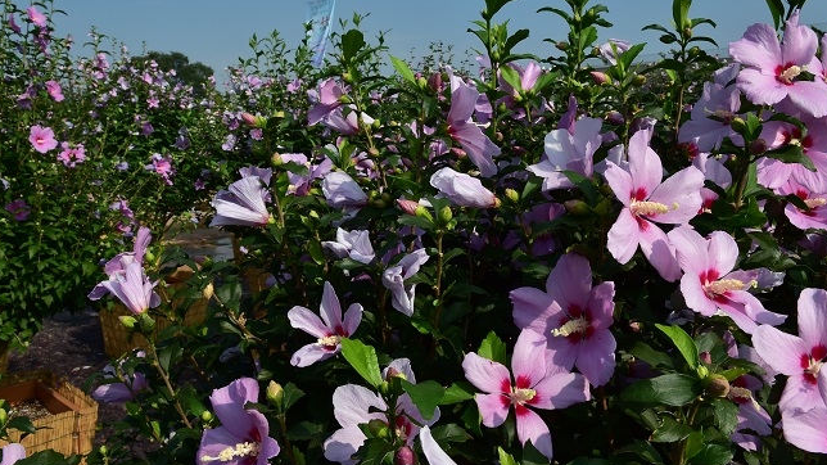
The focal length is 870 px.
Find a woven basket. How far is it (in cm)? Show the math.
Location: (139, 341)
Edges: (103, 342), (206, 298)
Apparent size = sqrt((206 - 103)**2 + (342 - 298)**2) = 112 px
Physical size ~ 45.0 cm
Distance from the camera = focal length * physical size / apparent size = 870 * 45.0 / 112 = 349.6 cm
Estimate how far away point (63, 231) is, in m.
2.839
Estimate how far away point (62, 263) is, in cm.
279.6
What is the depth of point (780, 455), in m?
1.257
